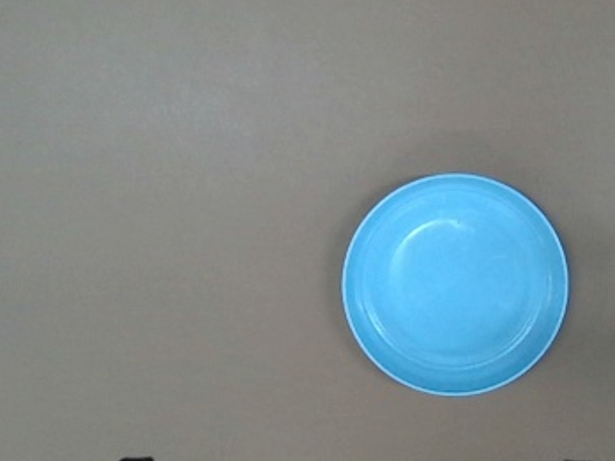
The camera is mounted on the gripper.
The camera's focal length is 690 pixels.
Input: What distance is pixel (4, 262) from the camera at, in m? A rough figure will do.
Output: Around 0.69 metres
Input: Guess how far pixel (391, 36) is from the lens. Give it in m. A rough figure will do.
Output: Around 0.61 metres
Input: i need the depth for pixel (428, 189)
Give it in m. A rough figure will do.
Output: Around 0.60 metres
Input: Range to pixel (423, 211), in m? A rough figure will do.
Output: Around 0.61 metres
